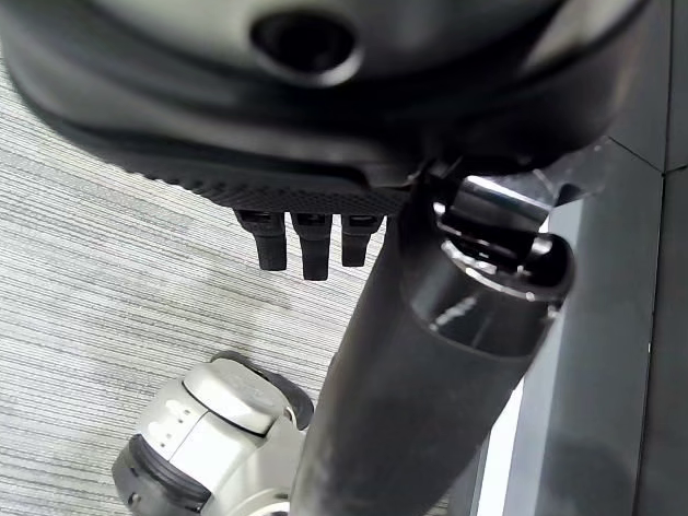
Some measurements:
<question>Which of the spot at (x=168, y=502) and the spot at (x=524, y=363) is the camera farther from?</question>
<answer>the spot at (x=168, y=502)</answer>
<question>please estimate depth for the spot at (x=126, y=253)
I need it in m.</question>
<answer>around 0.507 meters</answer>
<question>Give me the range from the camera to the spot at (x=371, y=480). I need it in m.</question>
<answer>around 0.094 meters</answer>
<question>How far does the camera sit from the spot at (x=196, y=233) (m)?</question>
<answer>around 0.544 meters</answer>
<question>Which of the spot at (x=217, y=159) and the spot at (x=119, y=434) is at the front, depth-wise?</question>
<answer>the spot at (x=217, y=159)</answer>
